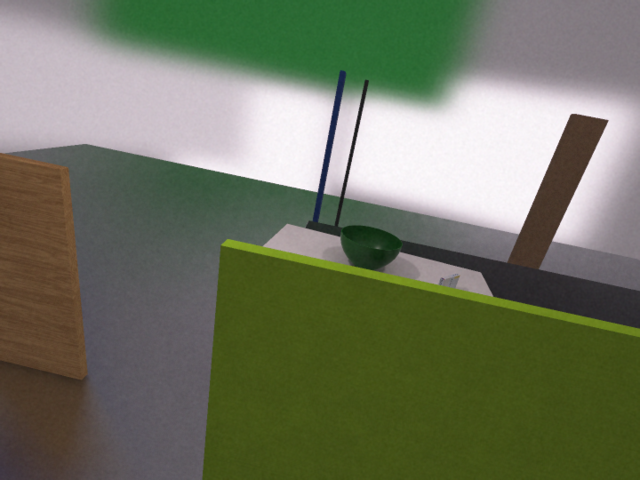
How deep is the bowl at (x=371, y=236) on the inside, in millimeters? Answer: 80
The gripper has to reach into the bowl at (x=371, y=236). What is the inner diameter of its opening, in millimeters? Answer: 160
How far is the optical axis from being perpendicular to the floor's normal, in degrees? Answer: 22
